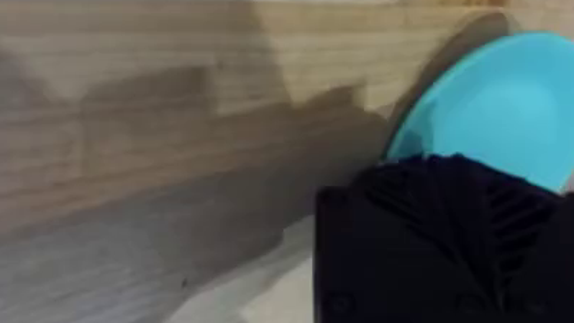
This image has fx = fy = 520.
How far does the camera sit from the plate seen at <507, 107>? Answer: 20.8 cm.
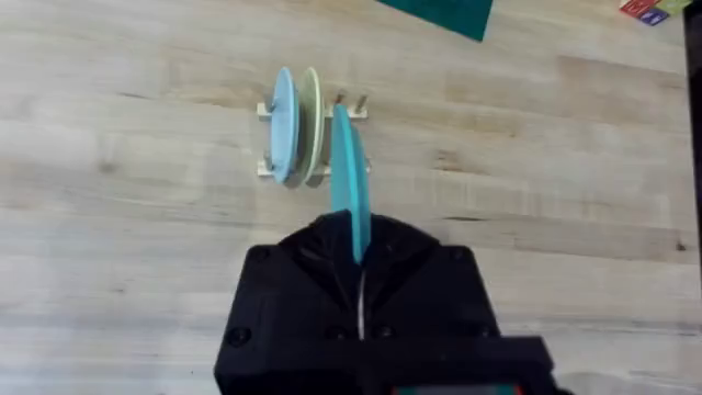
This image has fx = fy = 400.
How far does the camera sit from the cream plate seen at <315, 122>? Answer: 35.4 cm.
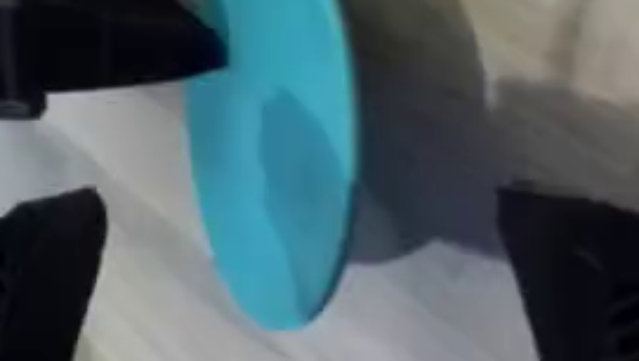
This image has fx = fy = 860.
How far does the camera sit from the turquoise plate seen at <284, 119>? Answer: 23.1 cm.
